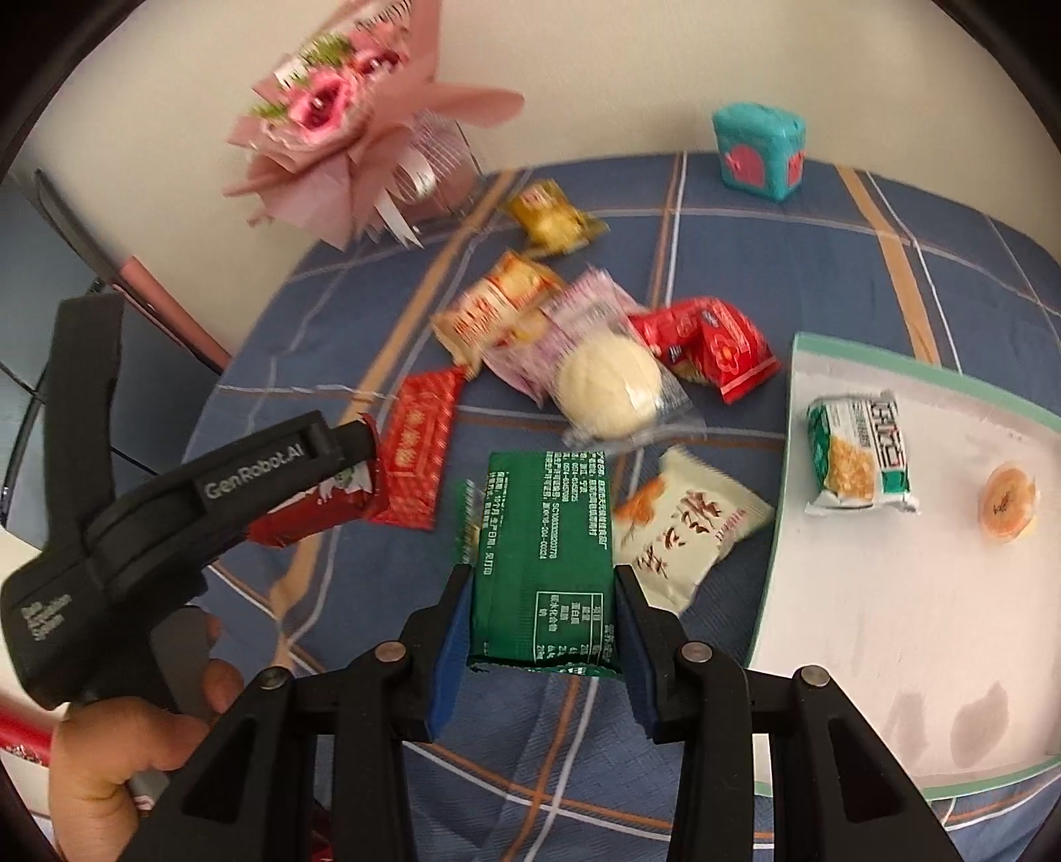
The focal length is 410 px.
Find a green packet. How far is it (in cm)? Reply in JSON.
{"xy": [543, 606], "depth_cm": 10.7}
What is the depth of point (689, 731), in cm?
6.0
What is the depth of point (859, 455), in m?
0.151
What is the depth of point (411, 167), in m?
0.293
